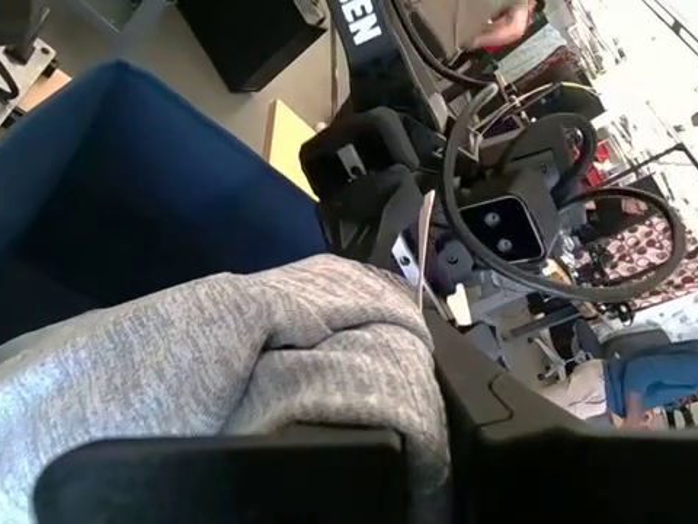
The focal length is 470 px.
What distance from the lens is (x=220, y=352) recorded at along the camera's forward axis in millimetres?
78

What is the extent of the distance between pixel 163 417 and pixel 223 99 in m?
2.698

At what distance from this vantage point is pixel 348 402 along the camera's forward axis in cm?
6.5

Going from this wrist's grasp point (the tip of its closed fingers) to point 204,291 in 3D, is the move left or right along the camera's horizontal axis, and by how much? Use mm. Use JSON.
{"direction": "left", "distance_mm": 36}

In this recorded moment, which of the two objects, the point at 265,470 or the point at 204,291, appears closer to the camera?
the point at 265,470

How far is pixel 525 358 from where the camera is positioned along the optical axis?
4.126 meters

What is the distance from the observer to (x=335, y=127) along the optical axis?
0.881 ft

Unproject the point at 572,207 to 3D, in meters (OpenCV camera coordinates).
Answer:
(0.149, -0.036, 0.312)

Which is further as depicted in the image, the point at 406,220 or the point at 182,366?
the point at 406,220

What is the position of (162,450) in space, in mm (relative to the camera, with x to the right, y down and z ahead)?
(-14, 14, 35)

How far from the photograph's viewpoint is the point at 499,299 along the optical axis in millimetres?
3445

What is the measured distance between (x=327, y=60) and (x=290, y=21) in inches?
62.40

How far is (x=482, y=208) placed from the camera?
0.281 m

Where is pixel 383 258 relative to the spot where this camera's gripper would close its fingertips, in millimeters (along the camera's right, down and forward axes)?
(6, -20, 130)

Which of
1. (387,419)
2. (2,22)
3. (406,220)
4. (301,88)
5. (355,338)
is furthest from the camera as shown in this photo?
(301,88)

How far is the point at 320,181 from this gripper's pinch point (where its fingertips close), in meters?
0.185

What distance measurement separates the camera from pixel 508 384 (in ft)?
0.229

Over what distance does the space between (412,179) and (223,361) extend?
19.6 centimetres

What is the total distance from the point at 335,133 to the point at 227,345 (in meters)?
0.207

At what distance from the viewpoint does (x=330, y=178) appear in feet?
0.919

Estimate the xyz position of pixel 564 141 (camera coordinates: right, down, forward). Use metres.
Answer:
(0.145, -0.080, 0.313)

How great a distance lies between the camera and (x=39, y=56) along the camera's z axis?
53.8cm

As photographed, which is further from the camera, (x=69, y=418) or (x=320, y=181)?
(x=320, y=181)

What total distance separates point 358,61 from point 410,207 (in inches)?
4.92

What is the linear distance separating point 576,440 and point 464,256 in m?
0.263

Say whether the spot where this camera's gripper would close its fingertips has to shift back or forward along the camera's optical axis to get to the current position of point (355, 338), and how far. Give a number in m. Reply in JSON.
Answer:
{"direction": "back", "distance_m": 0.027}

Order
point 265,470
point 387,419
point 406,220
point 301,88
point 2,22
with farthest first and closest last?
point 301,88 > point 2,22 > point 406,220 > point 387,419 > point 265,470
